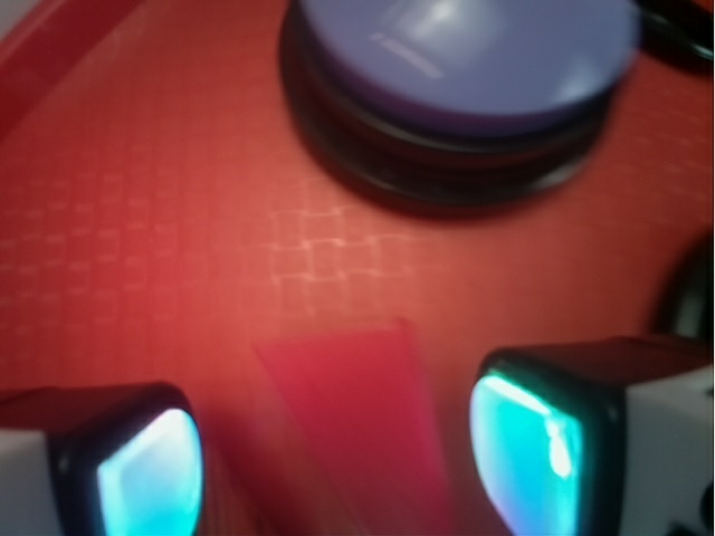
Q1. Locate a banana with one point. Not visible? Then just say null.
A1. null

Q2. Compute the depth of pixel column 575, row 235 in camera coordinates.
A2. Approximately 9.1 centimeters.

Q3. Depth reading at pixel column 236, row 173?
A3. Approximately 9.8 centimeters.

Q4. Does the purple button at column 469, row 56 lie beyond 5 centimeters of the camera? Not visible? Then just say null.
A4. Yes.

